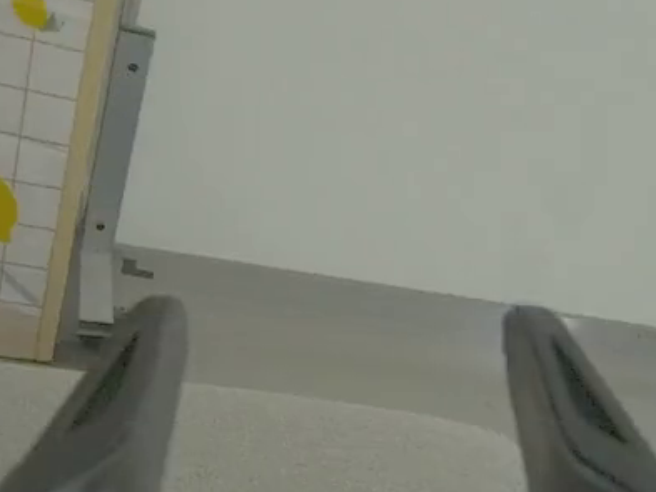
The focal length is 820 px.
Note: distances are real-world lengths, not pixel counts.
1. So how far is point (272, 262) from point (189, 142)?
22.2 centimeters.
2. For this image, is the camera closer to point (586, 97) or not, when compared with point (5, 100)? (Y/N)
N.
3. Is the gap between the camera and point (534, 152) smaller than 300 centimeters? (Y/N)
Y.
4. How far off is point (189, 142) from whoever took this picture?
107.0 centimeters.
